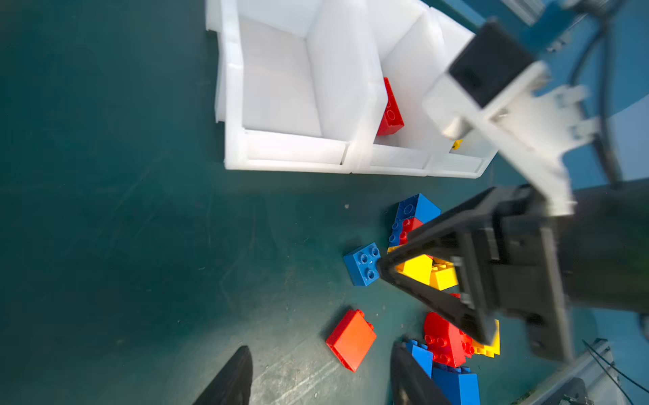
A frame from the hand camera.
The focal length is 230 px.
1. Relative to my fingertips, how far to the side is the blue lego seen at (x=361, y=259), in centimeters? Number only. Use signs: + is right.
4.2
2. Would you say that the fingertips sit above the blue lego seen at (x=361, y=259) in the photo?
no
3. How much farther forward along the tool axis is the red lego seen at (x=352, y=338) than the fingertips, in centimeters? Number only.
7.6
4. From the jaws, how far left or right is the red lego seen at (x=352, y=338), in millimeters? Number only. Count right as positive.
31
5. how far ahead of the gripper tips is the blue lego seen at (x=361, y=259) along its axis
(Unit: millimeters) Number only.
118
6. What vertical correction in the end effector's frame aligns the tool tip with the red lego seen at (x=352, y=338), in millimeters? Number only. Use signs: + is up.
-99
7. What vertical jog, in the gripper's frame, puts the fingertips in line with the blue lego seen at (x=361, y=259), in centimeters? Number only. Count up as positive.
-4.9
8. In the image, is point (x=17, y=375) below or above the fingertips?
below
